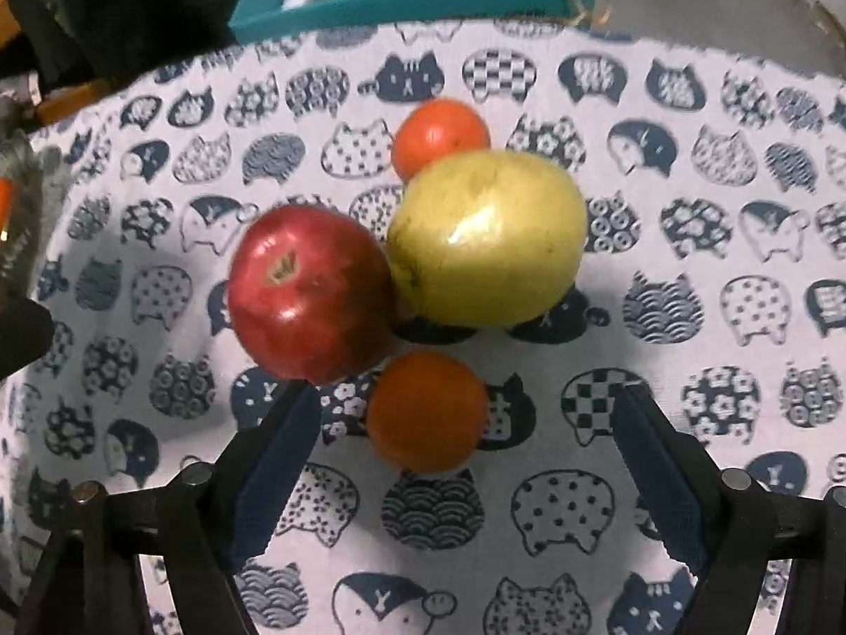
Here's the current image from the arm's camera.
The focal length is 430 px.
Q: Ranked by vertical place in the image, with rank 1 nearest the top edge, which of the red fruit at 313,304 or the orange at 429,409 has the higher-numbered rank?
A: the orange
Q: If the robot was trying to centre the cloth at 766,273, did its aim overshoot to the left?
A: yes
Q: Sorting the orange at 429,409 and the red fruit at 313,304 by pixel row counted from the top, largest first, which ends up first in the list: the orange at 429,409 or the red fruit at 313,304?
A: the orange
